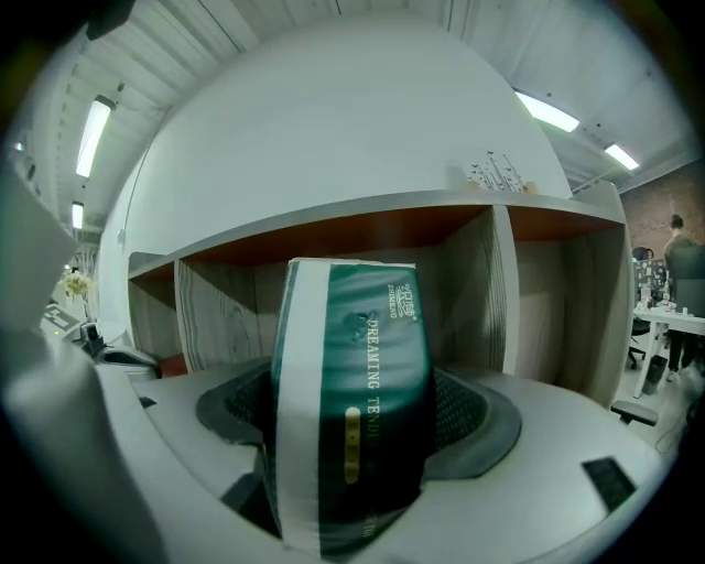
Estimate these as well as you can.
| distance between point 261,144 and the shelf located at 332,226 | 34cm |
| the shelf located at 332,226 camera distance | 12cm |
| point 332,246 depth | 19cm |
| dist point 382,347 to point 366,153 | 29cm |
| point 412,183 vs point 382,347 closest | Point 382,347 |
| point 366,153 depth value | 24cm |
| farther from lens, point 261,144 or point 316,338 | Point 261,144 |
| point 421,237 camera depth | 17cm |
